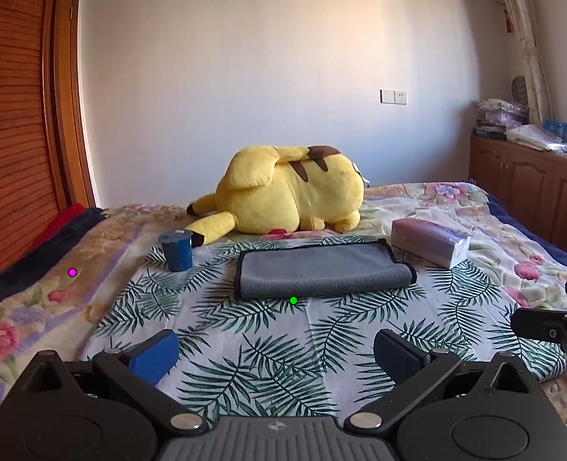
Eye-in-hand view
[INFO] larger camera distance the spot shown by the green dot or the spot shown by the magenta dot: The spot shown by the magenta dot.
